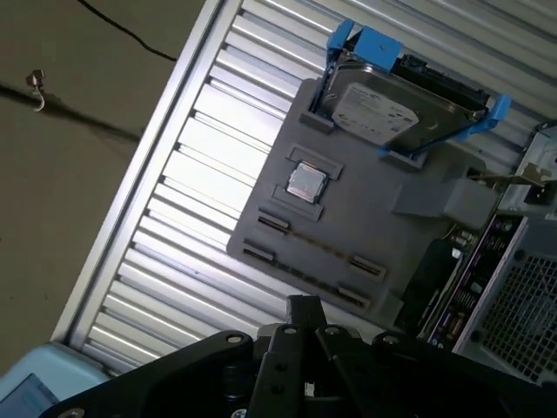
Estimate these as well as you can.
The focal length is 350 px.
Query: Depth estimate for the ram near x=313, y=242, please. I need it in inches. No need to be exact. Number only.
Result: 14
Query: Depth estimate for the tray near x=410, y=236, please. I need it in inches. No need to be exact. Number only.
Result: 14
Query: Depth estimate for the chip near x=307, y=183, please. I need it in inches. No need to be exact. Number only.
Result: 14
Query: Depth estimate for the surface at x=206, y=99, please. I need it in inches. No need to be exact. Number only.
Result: 14
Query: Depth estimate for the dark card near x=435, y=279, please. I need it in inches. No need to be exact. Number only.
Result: 12
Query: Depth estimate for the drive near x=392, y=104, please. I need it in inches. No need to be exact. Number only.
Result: 10
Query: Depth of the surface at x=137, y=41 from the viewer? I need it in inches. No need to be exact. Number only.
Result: 44
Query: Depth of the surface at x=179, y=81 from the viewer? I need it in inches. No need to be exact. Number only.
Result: 14
